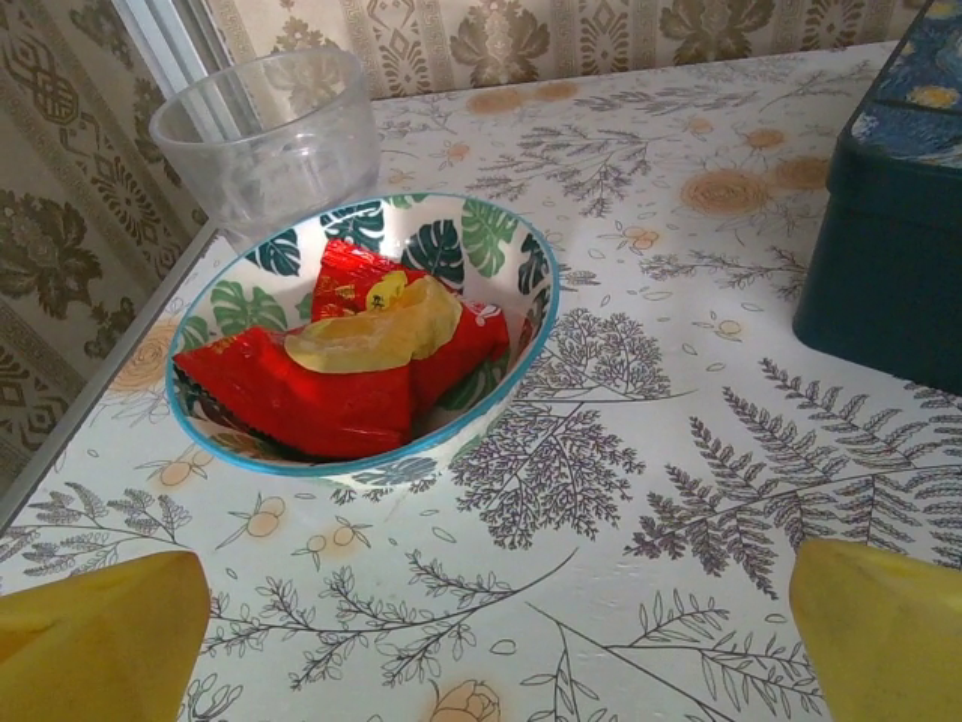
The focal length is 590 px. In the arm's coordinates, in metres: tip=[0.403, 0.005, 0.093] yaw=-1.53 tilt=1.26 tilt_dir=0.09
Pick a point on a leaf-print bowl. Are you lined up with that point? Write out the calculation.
Leaf-print bowl: at (478, 248)
Where the gripper would land if it went straight down: (543, 714)
Gap right in the picture ≈ -0.009 m
Gap up in the picture ≈ 0.137 m
Picture right, in the arm's axes = (cos(yaw), sin(yaw)) = (cos(-1.53), sin(-1.53)) = (0.041, -0.999)
Picture up, in the arm's axes = (-sin(yaw), cos(yaw)) = (0.999, 0.041)
Move = gap right · picture right + gap up · picture up = -0.009 · (0.041, -0.999) + 0.137 · (0.999, 0.041) = (0.136, 0.015) m
Goal = tip + move = (0.403, 0.005) + (0.136, 0.015) = (0.539, 0.020) m
Distance to move = √(0.136² + 0.015²) = 0.137 m
Lined up (within 0.02 m)? 0.137 ≥ 0.02, so no
